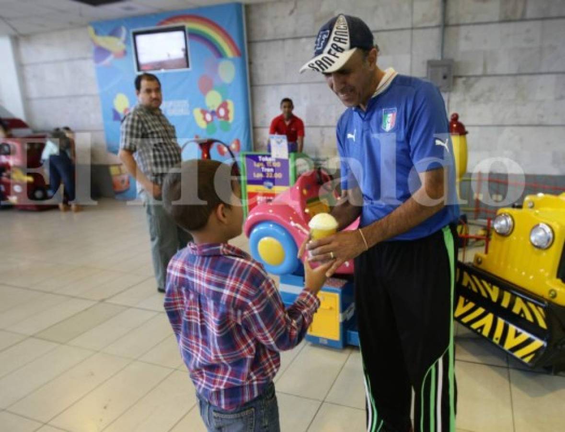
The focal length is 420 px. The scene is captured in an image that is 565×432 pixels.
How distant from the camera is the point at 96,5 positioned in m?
6.44

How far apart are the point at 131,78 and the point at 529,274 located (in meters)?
7.25

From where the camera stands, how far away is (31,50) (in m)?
8.41

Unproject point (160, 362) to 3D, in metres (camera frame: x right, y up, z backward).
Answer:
(-0.79, -0.94, -2.68)

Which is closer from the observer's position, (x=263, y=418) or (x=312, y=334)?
(x=263, y=418)

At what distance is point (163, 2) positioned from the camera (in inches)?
249

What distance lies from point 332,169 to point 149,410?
467cm

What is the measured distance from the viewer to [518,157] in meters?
5.44

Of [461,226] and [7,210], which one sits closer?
[461,226]

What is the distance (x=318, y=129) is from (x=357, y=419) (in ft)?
16.2

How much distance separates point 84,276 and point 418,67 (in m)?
4.90

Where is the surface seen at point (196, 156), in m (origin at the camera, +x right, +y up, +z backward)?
(-1.50, 1.04, -7.30)

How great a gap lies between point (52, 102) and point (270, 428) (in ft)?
29.9

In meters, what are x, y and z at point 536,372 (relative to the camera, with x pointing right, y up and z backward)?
(1.47, -0.91, -2.42)

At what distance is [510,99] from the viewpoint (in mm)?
5348

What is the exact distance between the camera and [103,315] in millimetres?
3381

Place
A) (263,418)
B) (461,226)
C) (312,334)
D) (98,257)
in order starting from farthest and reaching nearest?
(98,257) → (461,226) → (312,334) → (263,418)

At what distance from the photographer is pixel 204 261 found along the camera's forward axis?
108 cm

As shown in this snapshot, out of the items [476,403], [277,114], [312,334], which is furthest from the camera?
[277,114]

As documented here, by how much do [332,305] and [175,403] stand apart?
1.08 metres

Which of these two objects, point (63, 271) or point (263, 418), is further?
point (63, 271)

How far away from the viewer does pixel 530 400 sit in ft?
7.18

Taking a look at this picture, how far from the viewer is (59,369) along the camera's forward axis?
2658 mm
